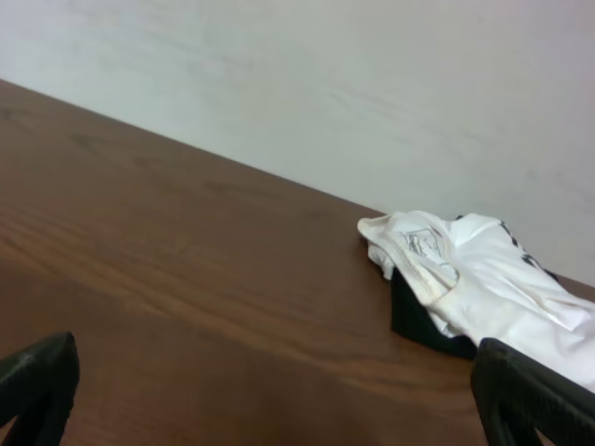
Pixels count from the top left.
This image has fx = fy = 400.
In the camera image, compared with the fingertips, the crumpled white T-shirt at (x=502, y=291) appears higher.
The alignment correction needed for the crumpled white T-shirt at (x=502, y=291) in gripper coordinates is 22 cm right and 16 cm down.
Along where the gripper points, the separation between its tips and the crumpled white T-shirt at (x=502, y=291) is 26 cm.
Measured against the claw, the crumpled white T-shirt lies right.
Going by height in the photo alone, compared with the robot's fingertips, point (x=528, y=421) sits lower.
